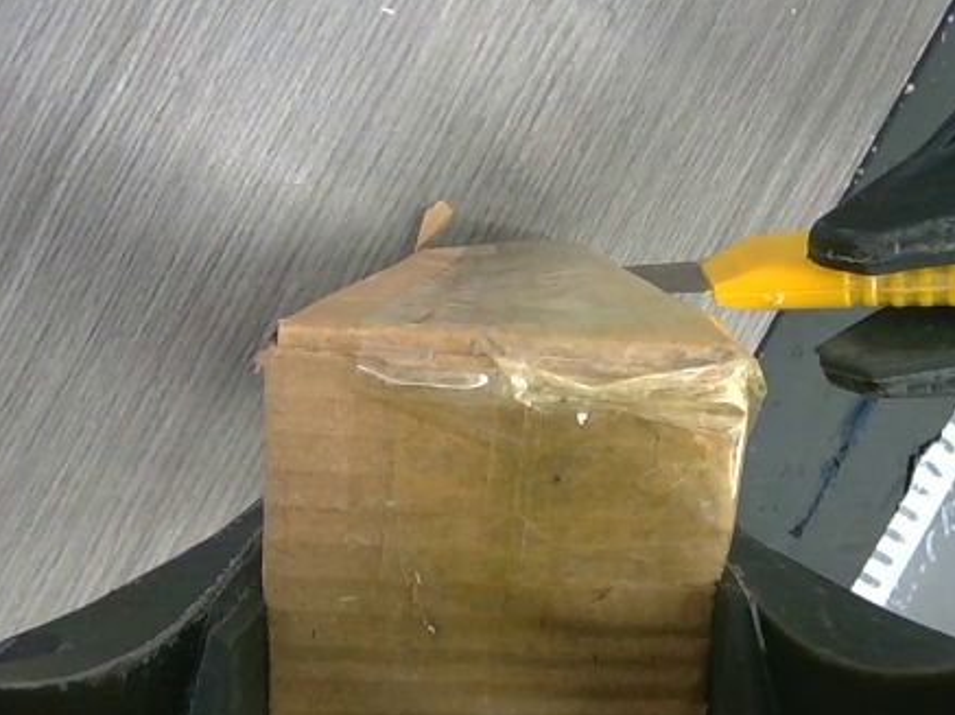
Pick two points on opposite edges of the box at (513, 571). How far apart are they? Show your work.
True size ≈ 4.9 cm
Opposite edges: (265, 571), (720, 571)
Apparent size = 720 - 265 = 455 px
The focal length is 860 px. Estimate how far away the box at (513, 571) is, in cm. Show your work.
Distance = focal length * true size / apparent size = 860 * 4.9 / 455 = 9.3 cm
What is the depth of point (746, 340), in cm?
31.6
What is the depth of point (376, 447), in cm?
8.8
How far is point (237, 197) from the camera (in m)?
0.24
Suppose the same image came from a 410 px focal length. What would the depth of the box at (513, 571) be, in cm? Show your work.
Distance = focal length * true size / apparent size = 410 * 4.9 / 455 = 4.4 cm
